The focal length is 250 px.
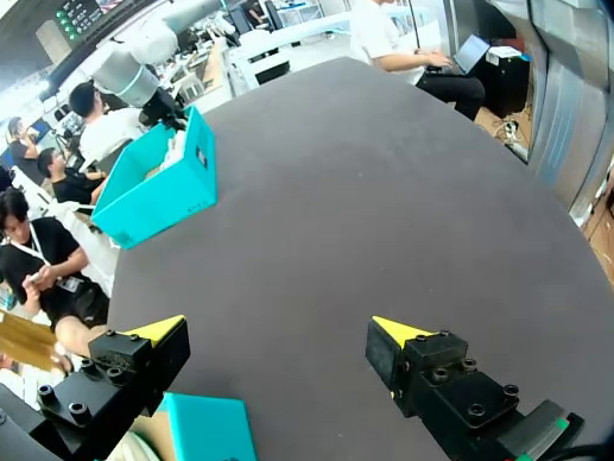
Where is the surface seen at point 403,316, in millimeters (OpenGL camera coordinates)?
(128, -112, -300)

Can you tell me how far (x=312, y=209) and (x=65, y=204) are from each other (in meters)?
1.922

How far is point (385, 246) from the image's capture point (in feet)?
1.207

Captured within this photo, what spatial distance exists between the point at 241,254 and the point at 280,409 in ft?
0.876

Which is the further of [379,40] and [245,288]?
[379,40]

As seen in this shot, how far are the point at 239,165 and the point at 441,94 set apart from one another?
1.118 metres

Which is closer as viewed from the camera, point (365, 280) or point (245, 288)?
point (365, 280)

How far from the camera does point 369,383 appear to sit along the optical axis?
0.261m

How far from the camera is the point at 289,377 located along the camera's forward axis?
0.951ft

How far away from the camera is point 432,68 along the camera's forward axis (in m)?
1.014

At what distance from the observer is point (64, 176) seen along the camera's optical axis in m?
1.235

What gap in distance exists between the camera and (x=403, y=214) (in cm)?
39.1

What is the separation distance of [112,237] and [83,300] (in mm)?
638

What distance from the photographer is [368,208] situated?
0.417 m

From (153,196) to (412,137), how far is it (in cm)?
57.8

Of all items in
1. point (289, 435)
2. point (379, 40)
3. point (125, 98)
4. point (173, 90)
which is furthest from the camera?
point (173, 90)

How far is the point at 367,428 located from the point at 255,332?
209 millimetres

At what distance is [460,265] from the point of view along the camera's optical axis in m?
0.313

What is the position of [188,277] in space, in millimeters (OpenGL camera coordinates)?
(-223, -91, -433)

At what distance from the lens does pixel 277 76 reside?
3.088 m

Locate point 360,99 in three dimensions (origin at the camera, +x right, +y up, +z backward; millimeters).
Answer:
(163, 375, -646)

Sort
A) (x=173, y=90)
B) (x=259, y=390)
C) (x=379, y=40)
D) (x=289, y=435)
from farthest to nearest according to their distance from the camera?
(x=173, y=90)
(x=379, y=40)
(x=259, y=390)
(x=289, y=435)

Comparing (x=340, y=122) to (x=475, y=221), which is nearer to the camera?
(x=475, y=221)
